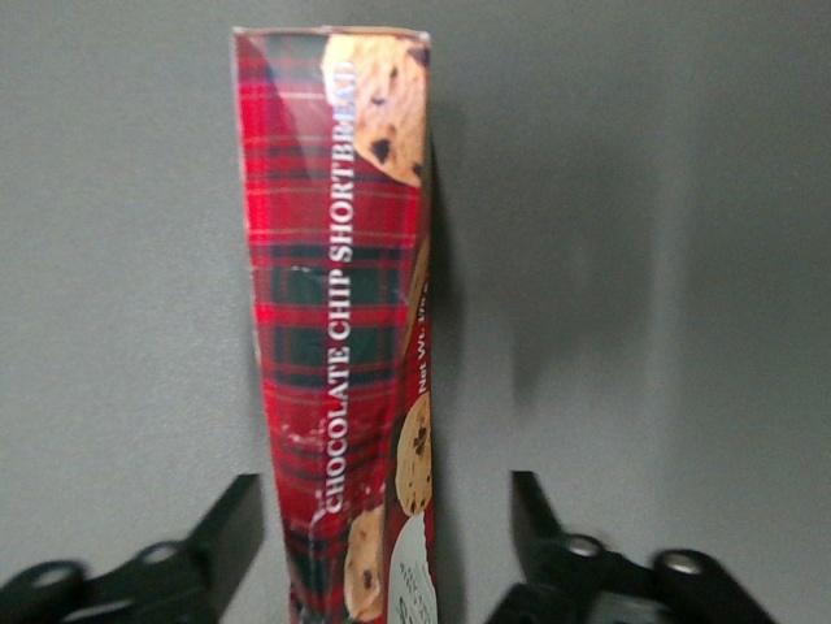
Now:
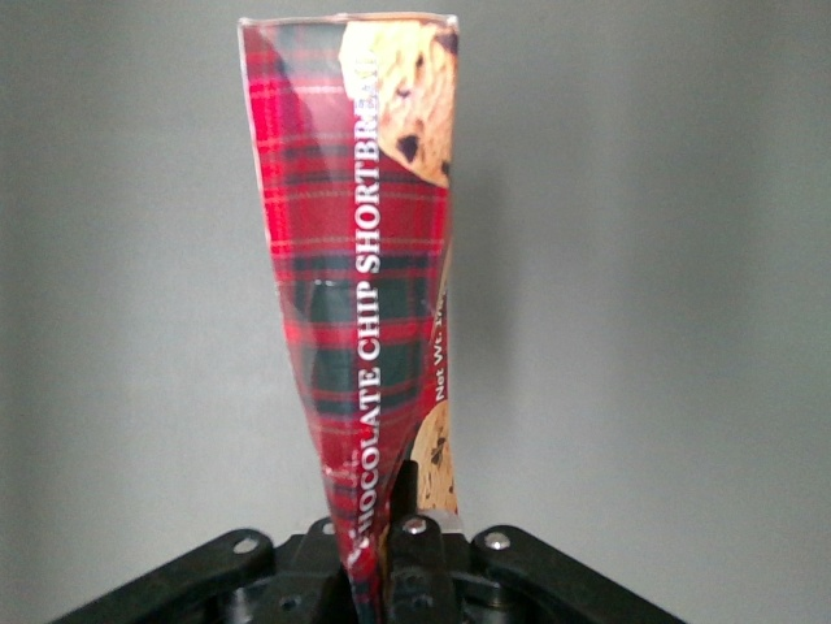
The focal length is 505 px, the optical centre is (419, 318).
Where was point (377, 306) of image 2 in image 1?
moved
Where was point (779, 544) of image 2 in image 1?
out of view
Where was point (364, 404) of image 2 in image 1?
moved
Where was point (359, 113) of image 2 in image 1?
moved
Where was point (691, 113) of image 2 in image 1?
out of view
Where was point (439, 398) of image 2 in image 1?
moved
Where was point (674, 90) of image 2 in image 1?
out of view
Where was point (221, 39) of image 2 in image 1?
out of view
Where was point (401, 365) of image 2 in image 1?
moved
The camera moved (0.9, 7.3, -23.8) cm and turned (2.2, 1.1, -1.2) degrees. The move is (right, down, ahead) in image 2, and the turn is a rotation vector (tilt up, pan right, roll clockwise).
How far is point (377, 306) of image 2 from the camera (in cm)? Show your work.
Same point in image 1: it moved, so can't triangulate
Depth by eye ≈ 10.7 cm
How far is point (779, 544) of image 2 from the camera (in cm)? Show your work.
Same point in image 1: out of view, so can't triangulate
Depth by eye ≈ 48.7 cm
